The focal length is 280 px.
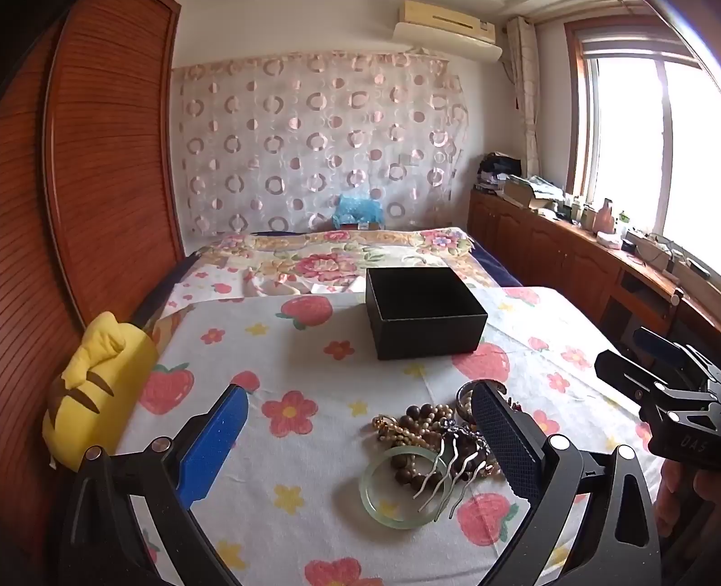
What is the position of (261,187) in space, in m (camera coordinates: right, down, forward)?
(-0.745, -0.805, 1.913)

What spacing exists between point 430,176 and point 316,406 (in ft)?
7.04

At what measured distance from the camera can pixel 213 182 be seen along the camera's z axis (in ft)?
5.97

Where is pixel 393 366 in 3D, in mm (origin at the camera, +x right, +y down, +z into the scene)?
(37, 82, 303)

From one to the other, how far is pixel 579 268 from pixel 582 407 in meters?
1.30

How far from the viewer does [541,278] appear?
56.58 inches

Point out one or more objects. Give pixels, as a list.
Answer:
- glass bangle (397, 490)
- yellow plush toy (98, 388)

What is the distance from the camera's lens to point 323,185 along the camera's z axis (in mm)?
2003

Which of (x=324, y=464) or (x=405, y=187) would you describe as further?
(x=405, y=187)

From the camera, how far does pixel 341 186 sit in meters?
2.04

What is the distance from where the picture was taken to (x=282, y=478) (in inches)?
7.21

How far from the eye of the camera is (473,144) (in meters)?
1.95

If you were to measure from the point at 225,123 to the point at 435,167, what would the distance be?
1.66m

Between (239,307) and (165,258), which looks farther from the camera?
(165,258)

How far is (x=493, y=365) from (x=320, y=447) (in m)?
0.22

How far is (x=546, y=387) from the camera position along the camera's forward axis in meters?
0.26

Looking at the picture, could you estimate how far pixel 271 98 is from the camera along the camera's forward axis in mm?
1591

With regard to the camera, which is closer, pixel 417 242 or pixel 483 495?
pixel 483 495
